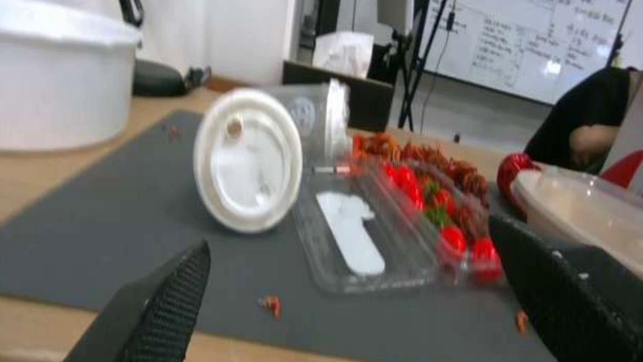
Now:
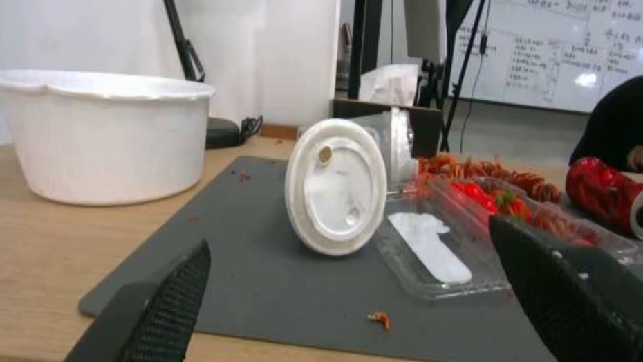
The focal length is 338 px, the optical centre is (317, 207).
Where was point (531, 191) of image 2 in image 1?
[462, 181]
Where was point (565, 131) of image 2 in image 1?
[523, 118]
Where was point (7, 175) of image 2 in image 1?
out of view
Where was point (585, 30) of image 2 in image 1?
[550, 21]
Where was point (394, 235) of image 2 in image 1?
[318, 217]
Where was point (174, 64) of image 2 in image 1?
out of view
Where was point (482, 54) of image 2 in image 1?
[449, 30]
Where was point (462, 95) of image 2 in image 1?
[427, 68]
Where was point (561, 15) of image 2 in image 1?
[529, 2]
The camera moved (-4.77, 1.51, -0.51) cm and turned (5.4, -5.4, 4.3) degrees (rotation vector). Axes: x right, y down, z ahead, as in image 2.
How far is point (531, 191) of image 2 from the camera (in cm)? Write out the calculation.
Match in image 1: (462, 181)
Lens distortion: small
With the camera's turn undone = (462, 181) rotated by (-5.4, 5.4, -4.3) degrees = (499, 200)
Shift in x = 499 - 531 = -32 px
Pixels from centre = 499 - 317 = 182 px
Depth = (focal length · move right - pixels from centre · move ahead) / shift = (338 · (-4.77) - 182 · (-0.51)) / (-32) = (-1612.26 - (-92.82)) / (-32) = -1519.44 / (-32) = 47.5 cm
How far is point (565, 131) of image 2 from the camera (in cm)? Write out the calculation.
Match in image 1: (523, 118)
Lens distortion: small, but non-square pixels can throw off triangulation
Depth ≈ 258.1 cm
